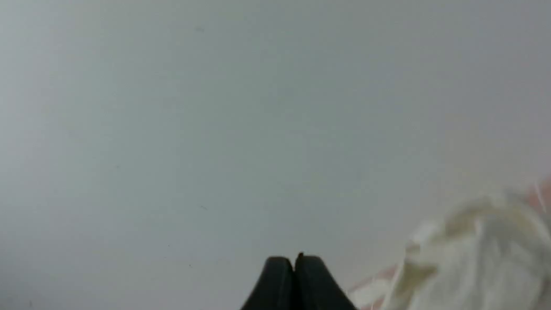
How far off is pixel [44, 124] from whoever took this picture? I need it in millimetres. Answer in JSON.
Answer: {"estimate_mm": 599}
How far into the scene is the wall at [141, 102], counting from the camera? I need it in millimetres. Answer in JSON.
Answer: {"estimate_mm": 573}
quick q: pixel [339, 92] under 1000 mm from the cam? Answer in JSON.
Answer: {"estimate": true}
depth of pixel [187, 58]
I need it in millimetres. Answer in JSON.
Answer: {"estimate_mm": 540}
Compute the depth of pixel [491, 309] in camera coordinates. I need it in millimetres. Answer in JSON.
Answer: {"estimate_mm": 351}
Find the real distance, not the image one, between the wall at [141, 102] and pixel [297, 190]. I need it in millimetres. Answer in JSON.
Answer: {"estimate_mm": 228}
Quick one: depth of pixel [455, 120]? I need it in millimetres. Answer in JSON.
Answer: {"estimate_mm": 563}
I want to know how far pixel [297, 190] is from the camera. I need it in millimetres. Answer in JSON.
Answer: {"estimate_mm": 633}
